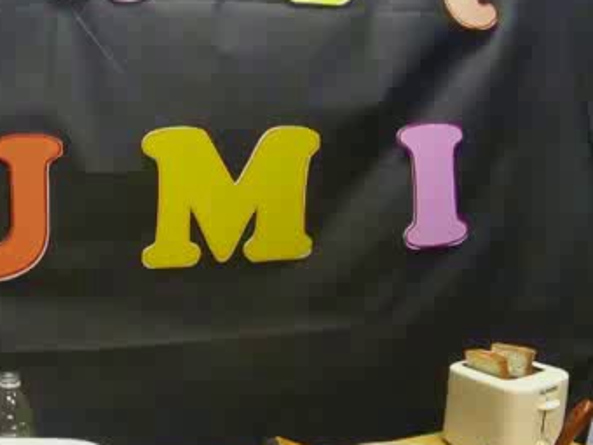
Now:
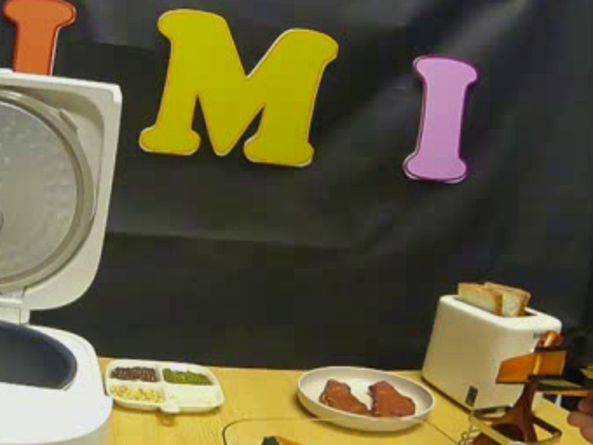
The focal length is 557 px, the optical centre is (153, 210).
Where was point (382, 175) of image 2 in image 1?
[383, 251]
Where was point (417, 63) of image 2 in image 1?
[401, 134]
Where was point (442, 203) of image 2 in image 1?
[446, 268]
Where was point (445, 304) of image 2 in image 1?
[455, 372]
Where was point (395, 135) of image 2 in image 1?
[390, 210]
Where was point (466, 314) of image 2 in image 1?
[475, 381]
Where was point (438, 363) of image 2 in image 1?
[455, 427]
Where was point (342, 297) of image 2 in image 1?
[363, 374]
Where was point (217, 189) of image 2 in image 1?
[224, 293]
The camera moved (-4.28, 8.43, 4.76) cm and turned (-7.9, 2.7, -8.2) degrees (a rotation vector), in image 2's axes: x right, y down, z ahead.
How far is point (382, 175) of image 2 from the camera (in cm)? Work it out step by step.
Same point in image 1: (383, 251)
Lens distortion: too large to triangulate
Estimated depth: about 97.1 cm
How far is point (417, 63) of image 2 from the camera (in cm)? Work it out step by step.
Same point in image 1: (401, 134)
Lens distortion: too large to triangulate
Estimated depth: about 93.3 cm
